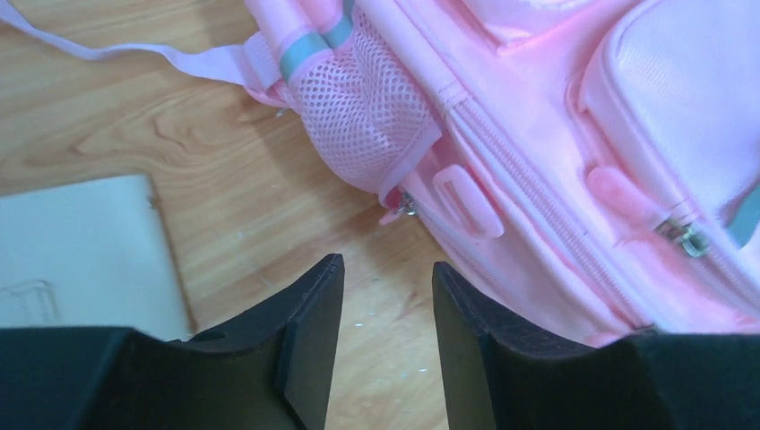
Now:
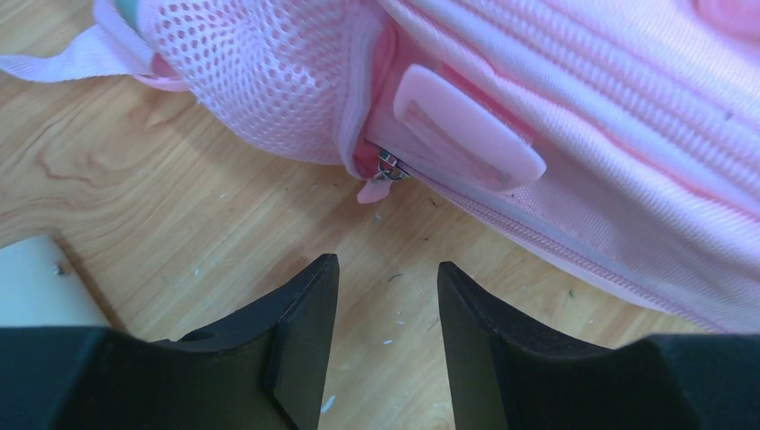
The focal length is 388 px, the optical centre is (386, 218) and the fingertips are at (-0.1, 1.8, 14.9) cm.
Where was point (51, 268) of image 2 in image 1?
[145, 200]
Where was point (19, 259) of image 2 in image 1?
[126, 188]
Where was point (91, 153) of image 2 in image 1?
[191, 127]
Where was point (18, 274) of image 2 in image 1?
[123, 198]
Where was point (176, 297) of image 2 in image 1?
[219, 248]
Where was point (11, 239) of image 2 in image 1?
[116, 171]
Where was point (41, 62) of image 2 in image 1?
[183, 56]
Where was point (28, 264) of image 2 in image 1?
[131, 194]
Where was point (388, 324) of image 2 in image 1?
[362, 313]
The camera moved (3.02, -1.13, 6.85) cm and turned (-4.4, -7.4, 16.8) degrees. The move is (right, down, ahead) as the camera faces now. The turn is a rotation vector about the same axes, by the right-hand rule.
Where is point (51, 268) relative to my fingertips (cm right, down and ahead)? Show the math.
Same point in image 1: (145, 200)
Lens distortion: small
Corrected for the turn = (145, 200) rotated by (4.4, 7.4, -16.8) degrees = (210, 232)
Shift in x = 210 - 51 = 159 px
Pixels from centre = 210 - 386 = -176 px
Depth = (focal length · move right - pixels from centre · move ahead) / shift = (388 · 3.02 - (-176) · 6.85) / 159 = (1171.76 - (-1205.6)) / 159 = 2377.36 / 159 = 15.0 cm
Right of the camera ≈ -13.2 cm
Down from the camera ≈ 1.9 cm
From the fingertips = (right, down, depth) - fingertips = (-13.2, 1.9, 15.0) - (-0.1, 1.8, 14.9) = (-13.1, 0.1, 0.1) cm
Between the fingers? no
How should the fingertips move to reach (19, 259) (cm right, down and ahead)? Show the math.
Same point in image 1: (126, 188)
Lens distortion: small
Corrected for the turn = (126, 188) rotated by (4.4, 7.4, -16.8) degrees = (190, 226)
Shift in x = 190 - 19 = 171 px
Pixels from centre = 190 - 386 = -196 px
Depth = (focal length · move right - pixels from centre · move ahead) / shift = (388 · 3.02 - (-196) · 6.85) / 171 = (1171.76 - (-1342.6)) / 171 = 2514.36 / 171 = 14.7 cm
Right of the camera ≈ -14.1 cm
Down from the camera ≈ 1.6 cm
From the fingertips = (right, down, depth) - fingertips = (-14.1, 1.6, 14.7) - (-0.1, 1.8, 14.9) = (-14.0, -0.2, -0.2) cm
Between the fingers? no
